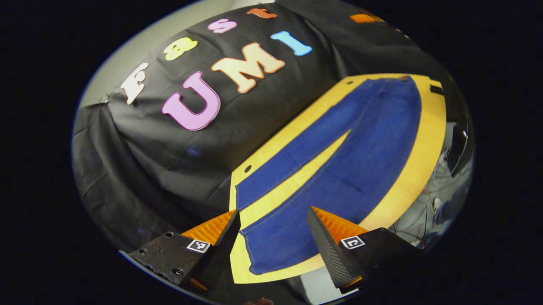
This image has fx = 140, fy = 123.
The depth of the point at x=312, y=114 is 0.68 meters.
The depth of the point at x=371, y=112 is 0.35 meters.
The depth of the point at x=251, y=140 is 0.79 meters.
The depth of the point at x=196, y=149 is 0.70 meters.
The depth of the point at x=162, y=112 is 0.54 meters.
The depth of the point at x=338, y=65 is 0.73 meters.
